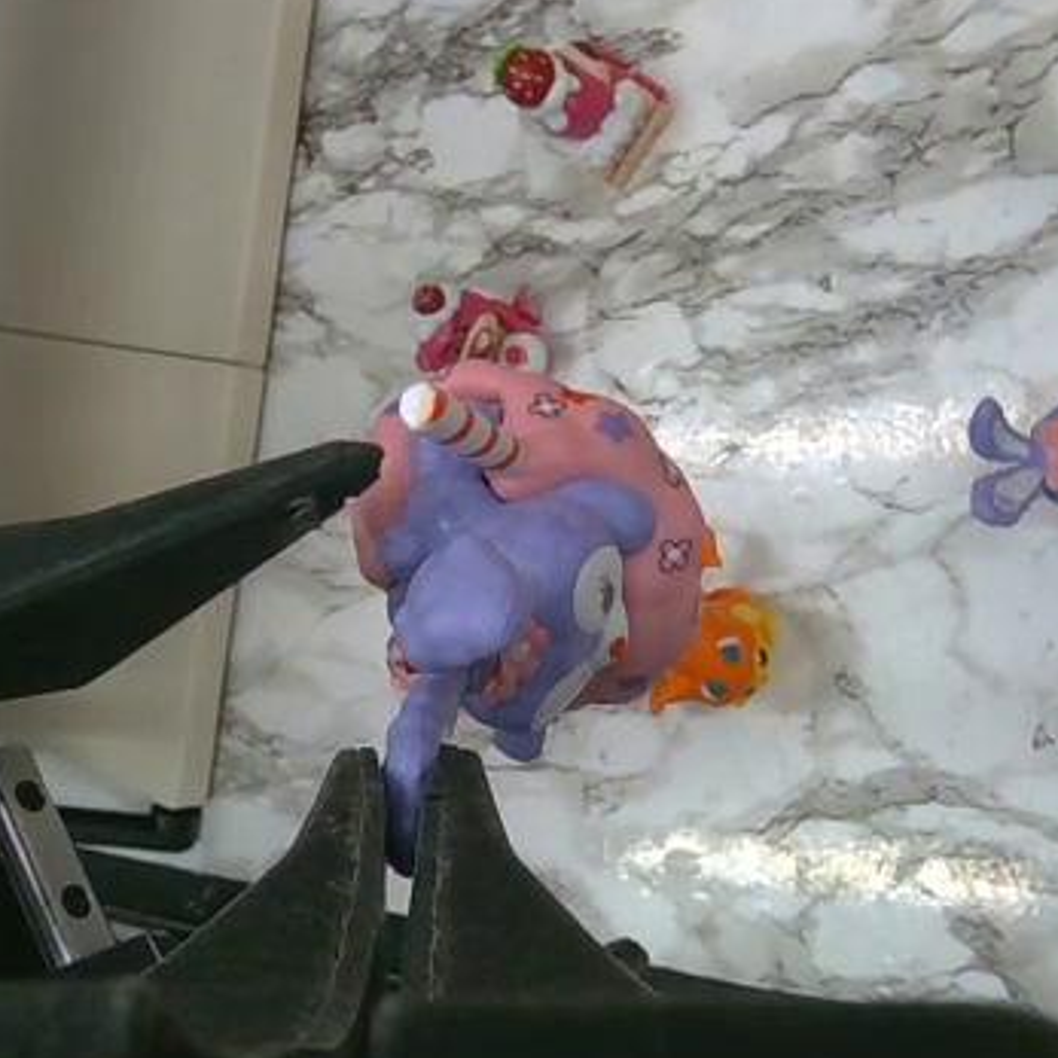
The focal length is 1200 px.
A gripper closing on the pink figurine at column 574, row 92 needs an opening of about 40 mm.
From the lens, the pink figurine at column 574, row 92 is about 445 mm away.
